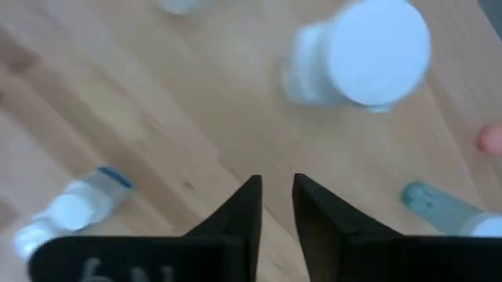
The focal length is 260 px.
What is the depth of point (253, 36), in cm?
16.9
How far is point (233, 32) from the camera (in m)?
0.168
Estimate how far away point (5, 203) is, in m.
0.329
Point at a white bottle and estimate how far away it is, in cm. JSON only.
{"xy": [358, 63], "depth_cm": 10.7}
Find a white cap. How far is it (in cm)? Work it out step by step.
Pixel: (37, 233)
Opposite edges: (16, 249), (53, 225)
Size in the image = sqrt((53 - 16)^2 + (249 - 225)^2) = 44 px
Actual size: about 4.4 cm
Depth = focal length * actual size / size in the image = 260 * 4.4 / 44 = 26.0 cm
